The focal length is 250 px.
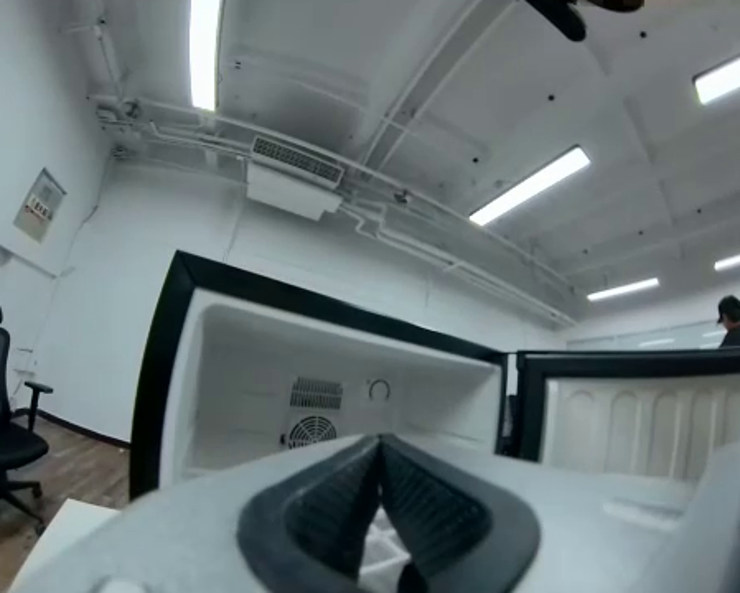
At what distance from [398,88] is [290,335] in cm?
230.9

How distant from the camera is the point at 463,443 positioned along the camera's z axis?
32.4 centimetres

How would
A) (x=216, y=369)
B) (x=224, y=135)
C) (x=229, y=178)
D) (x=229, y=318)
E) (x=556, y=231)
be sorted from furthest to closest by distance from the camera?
(x=556, y=231)
(x=229, y=178)
(x=224, y=135)
(x=216, y=369)
(x=229, y=318)

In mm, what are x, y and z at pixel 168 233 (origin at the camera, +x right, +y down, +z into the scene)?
(-2025, -679, 2086)

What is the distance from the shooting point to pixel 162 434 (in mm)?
116

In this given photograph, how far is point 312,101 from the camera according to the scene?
6.317ft

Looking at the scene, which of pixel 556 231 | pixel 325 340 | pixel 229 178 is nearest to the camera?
pixel 325 340

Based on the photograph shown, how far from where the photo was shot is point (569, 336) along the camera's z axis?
4469 mm

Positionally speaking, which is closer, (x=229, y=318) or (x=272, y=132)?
(x=229, y=318)

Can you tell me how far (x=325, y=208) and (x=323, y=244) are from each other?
44.1 cm

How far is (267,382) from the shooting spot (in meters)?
0.340

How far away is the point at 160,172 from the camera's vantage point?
2135 mm

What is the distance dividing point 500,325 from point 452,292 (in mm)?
1157

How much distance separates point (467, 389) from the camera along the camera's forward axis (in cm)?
35.3

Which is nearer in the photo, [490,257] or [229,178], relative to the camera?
[229,178]

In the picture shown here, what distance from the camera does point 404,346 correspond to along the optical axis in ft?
0.765

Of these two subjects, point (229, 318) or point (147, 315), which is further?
point (147, 315)

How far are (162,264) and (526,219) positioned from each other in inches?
176.27

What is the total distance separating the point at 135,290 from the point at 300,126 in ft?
7.426

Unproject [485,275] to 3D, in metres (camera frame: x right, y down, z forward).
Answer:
(1.555, -0.292, 3.200)

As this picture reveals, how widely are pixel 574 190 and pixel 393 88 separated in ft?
8.042

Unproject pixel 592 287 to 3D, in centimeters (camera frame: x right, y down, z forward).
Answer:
(496.6, -28.7, 451.7)

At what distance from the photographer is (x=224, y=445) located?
11.11 inches
